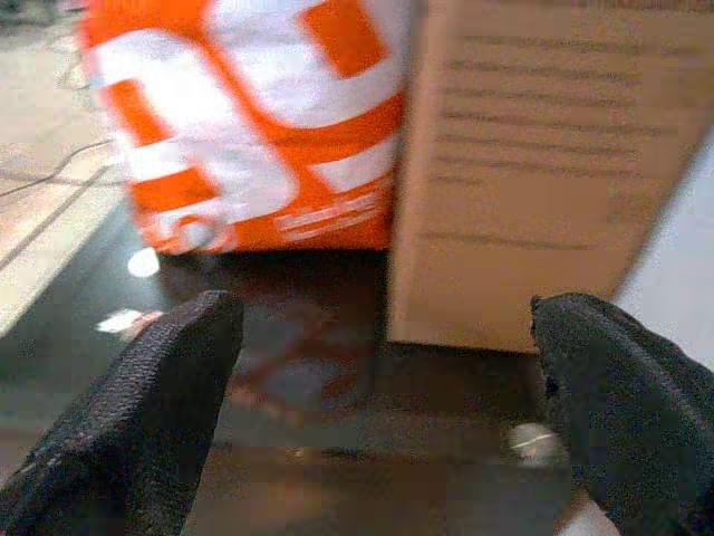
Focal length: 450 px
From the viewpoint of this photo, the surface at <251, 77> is 0.396 m away.
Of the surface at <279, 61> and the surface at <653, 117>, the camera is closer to the surface at <653, 117>.
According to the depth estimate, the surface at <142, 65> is 0.411 m from the camera.
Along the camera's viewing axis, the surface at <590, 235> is 0.329 m out.
